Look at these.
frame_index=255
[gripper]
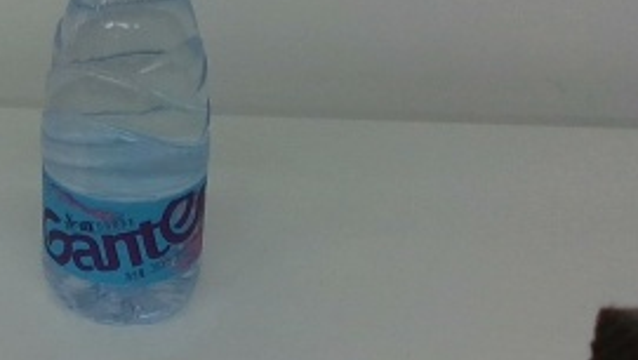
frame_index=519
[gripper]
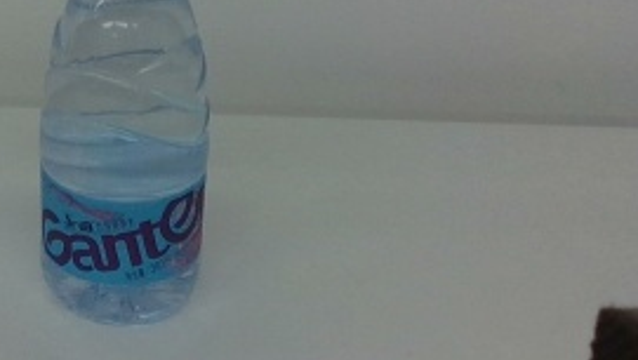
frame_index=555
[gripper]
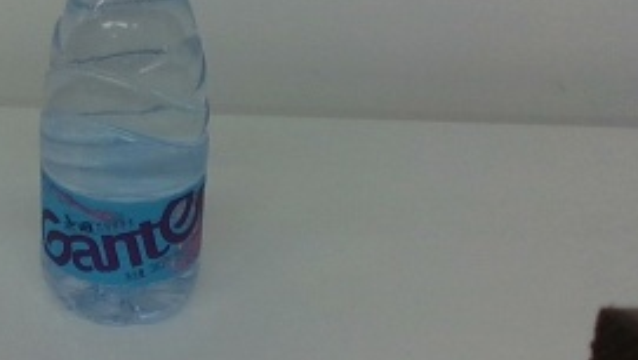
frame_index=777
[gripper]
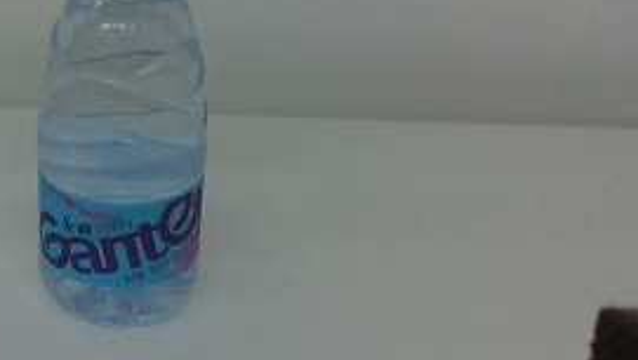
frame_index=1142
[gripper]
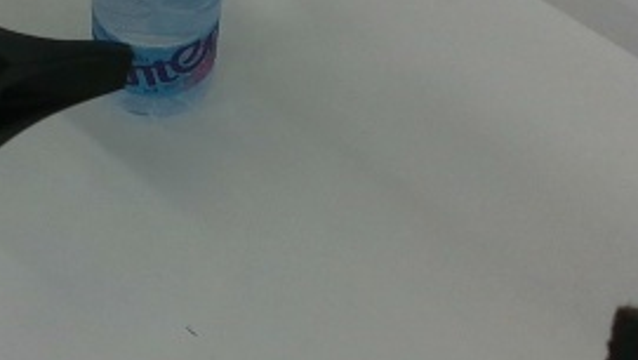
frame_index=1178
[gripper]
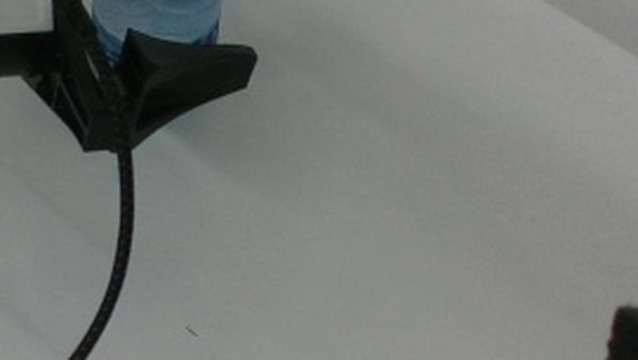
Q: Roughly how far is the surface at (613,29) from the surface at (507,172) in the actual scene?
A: 7.3 inches
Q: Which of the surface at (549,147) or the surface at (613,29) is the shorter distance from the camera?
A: The surface at (549,147)
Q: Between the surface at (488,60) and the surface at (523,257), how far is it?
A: 5.1 inches
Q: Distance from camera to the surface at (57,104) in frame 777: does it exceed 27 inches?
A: No
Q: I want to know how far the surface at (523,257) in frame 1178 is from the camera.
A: 22.3 inches
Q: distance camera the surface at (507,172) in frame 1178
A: 23.5 inches
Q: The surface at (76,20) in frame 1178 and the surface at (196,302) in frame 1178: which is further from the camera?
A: The surface at (196,302) in frame 1178
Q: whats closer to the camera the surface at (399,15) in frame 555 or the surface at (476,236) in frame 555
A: The surface at (476,236) in frame 555
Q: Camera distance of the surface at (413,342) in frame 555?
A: 18.0 inches
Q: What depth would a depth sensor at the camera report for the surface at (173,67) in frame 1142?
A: 21.0 inches
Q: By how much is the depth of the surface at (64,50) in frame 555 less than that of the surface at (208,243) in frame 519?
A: 4.4 inches
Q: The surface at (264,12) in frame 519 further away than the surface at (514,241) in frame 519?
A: Yes
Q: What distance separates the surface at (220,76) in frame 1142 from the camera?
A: 23.2 inches
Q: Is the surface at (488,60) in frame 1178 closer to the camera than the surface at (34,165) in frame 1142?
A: No
